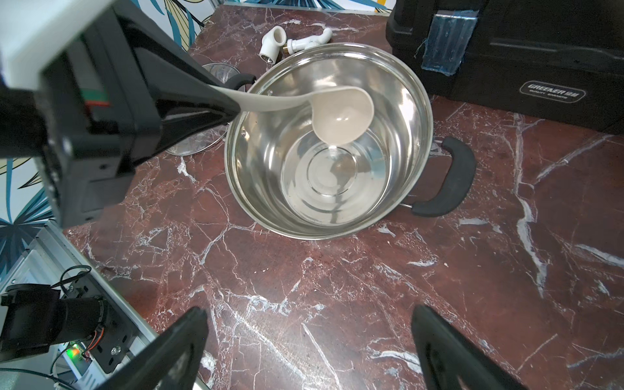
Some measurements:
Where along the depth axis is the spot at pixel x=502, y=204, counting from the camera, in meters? About 0.297m
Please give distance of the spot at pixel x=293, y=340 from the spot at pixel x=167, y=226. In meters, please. About 0.317m
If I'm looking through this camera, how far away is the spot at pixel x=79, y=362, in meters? About 0.389m
